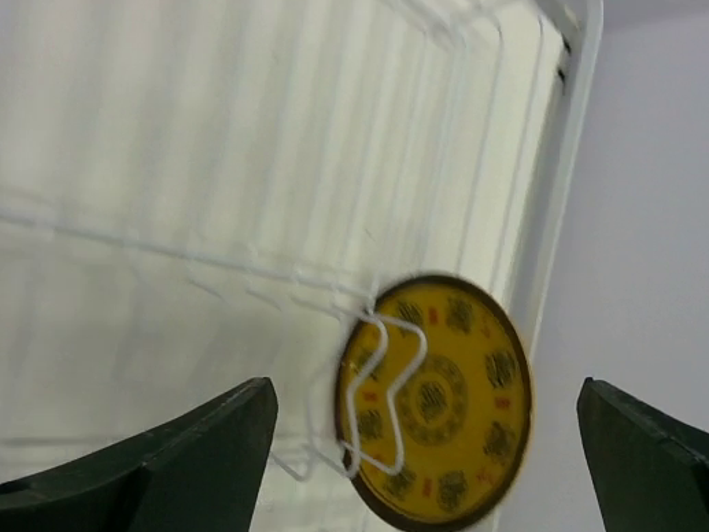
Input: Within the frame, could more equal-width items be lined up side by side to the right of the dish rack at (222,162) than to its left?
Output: Yes
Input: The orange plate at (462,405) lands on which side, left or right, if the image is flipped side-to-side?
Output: Left
